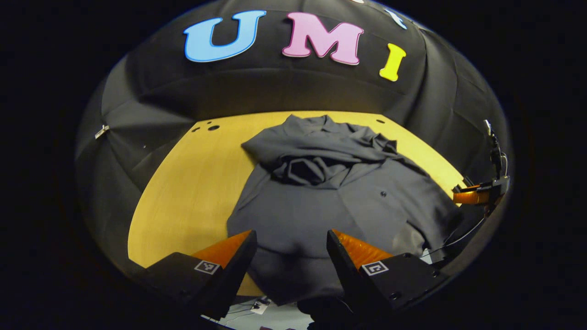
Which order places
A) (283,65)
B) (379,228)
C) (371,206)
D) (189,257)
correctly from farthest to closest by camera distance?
(283,65)
(371,206)
(379,228)
(189,257)

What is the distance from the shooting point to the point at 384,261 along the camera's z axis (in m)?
0.061

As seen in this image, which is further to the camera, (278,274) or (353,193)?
(353,193)

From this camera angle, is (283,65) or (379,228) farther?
(283,65)

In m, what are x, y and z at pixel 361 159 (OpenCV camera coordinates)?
(0.157, -0.023, 0.308)

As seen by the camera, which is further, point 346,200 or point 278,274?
point 346,200

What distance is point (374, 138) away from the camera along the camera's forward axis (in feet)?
1.232

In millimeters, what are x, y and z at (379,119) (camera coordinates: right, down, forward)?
(507, -324, 701)

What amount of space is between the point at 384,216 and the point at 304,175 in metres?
0.183

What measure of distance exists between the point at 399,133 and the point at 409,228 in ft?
1.975

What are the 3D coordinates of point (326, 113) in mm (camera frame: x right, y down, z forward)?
(174, -320, 689)

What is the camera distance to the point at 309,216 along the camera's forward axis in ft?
0.763

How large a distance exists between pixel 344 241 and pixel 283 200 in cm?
16.2

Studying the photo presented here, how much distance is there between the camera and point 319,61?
0.466 metres

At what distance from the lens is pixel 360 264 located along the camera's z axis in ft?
0.231

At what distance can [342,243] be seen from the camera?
0.107m

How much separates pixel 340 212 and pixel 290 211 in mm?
88

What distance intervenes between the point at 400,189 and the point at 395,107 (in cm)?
77.5

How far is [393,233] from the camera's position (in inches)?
7.57

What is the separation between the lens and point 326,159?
28.6 centimetres

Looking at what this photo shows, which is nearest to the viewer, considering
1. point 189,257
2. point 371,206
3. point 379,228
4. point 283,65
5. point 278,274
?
point 189,257

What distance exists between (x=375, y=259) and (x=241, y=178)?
303 millimetres

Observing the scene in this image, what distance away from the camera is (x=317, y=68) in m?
0.498
